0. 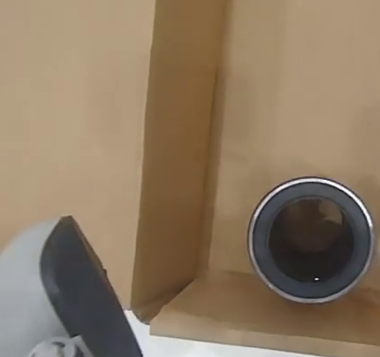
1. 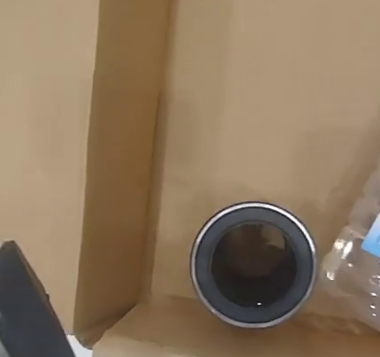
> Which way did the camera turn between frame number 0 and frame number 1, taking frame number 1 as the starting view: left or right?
left
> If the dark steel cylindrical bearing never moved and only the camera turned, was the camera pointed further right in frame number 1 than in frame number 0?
yes
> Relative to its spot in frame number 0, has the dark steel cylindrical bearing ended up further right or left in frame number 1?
left
